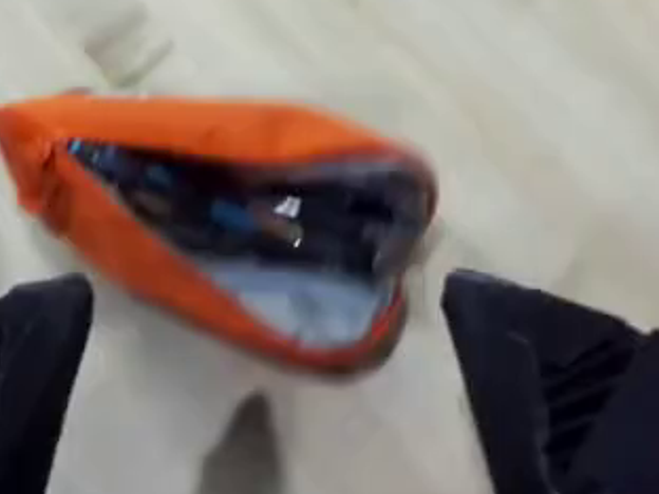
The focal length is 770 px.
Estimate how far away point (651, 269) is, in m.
0.394
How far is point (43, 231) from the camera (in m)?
0.443
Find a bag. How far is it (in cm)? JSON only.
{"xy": [246, 207], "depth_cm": 38.9}
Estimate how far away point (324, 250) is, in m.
0.379
